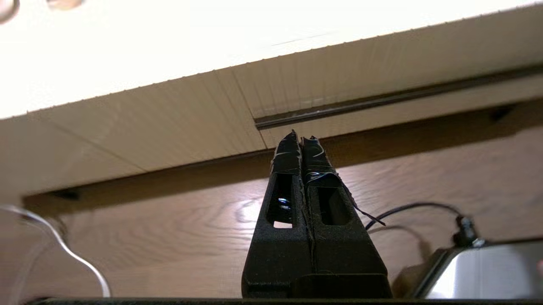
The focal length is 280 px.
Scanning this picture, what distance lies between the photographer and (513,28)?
38.2 centimetres

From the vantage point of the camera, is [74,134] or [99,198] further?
[99,198]

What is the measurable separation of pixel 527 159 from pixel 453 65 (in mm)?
422

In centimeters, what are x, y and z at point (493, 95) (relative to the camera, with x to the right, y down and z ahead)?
(43.8, -12.3, 54.0)

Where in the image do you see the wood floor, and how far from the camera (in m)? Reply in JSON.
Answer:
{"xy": [169, 220], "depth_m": 0.741}

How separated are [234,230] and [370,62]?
50.8 cm

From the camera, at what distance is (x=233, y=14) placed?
0.393 meters

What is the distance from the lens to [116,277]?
714 millimetres

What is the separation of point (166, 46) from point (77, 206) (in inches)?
25.53

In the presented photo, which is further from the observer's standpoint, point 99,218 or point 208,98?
point 99,218

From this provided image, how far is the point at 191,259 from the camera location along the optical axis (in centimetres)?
70.1

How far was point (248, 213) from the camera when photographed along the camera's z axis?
0.718 m

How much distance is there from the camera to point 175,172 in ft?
2.565

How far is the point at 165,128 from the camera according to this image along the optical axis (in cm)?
50.4

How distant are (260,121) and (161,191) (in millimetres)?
417

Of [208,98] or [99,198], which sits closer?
[208,98]

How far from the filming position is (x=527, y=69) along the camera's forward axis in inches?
18.73

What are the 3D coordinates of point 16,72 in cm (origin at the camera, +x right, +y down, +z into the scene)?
(-39.9, -13.2, 42.7)
